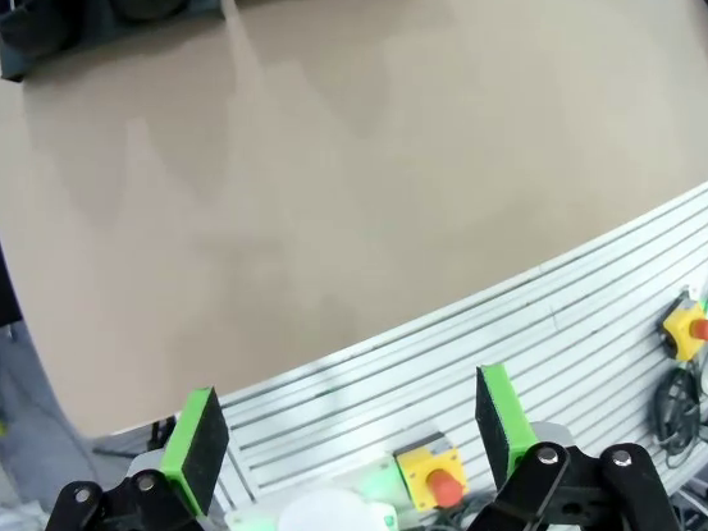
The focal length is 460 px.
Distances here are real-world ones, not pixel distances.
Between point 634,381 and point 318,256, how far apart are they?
0.595 metres

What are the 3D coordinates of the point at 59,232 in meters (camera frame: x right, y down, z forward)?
(-0.280, -0.031, 0.380)

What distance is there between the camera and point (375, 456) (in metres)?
0.586

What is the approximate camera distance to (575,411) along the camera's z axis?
2.113 feet

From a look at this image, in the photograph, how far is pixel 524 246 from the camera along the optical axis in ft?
1.527

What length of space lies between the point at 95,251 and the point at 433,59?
0.384 meters

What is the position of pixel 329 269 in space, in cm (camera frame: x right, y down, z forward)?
(-2.2, 0.4, 42.9)

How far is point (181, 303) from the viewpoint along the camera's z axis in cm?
40.4

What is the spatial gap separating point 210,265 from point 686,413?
0.824 metres

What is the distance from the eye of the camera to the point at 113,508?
0.295ft

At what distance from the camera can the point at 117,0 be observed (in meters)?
0.278

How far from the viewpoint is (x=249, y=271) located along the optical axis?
0.415 m

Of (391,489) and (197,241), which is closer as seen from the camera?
(197,241)

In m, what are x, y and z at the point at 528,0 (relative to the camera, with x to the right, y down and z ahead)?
(0.208, -0.313, 0.461)

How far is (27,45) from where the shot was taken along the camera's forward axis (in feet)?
0.883

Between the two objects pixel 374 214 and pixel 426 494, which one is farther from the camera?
pixel 426 494

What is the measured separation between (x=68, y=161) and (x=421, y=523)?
24.56 inches

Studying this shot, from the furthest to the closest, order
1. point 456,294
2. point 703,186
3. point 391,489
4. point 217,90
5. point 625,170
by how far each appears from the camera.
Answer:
1. point 703,186
2. point 391,489
3. point 625,170
4. point 456,294
5. point 217,90

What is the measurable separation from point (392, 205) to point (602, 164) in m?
0.267

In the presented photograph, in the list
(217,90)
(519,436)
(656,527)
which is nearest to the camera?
(656,527)

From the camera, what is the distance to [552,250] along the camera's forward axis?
47.2 centimetres

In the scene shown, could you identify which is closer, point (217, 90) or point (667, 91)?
point (217, 90)

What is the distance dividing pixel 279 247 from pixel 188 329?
114mm
